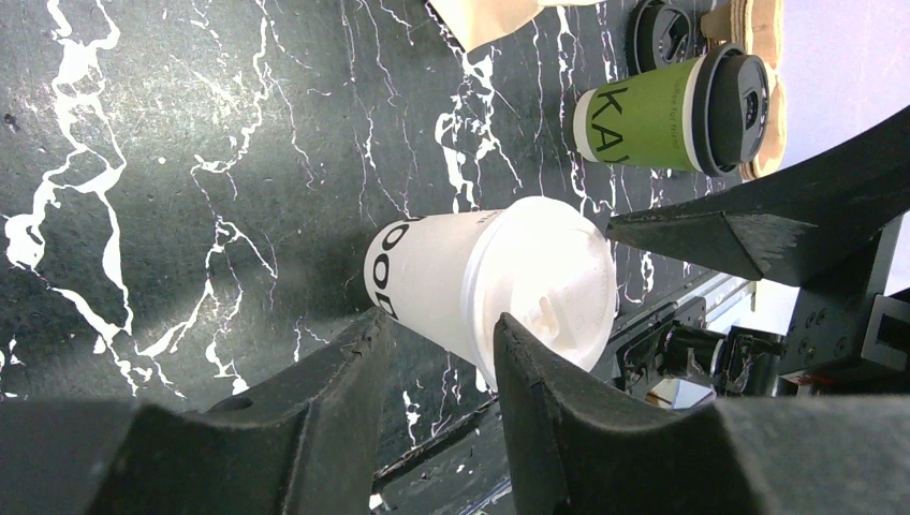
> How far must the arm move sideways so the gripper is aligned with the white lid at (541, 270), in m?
0.041 meters to the right
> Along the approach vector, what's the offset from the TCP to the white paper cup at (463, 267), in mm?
About 37 millimeters
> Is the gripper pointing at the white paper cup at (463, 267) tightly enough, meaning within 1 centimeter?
No
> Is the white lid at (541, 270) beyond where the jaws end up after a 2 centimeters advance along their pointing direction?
Yes
